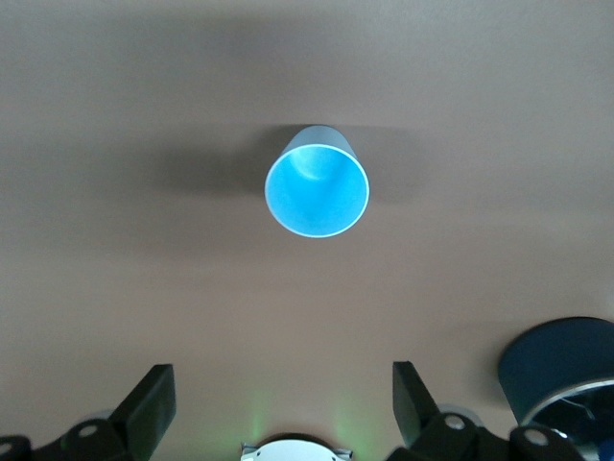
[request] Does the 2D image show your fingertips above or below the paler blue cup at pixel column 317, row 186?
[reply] The fingertips appear below the paler blue cup at pixel column 317, row 186 in the 2D image.
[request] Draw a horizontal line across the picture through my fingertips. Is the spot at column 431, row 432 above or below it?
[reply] In the picture, the spot at column 431, row 432 is below the fingertips.
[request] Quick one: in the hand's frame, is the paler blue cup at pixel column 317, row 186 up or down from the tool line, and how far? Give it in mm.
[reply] 80 mm up relative to the gripper axis.
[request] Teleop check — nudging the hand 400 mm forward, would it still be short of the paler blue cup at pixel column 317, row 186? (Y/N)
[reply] N
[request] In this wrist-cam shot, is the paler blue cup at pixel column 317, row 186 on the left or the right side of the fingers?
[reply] Going by the photo, right.
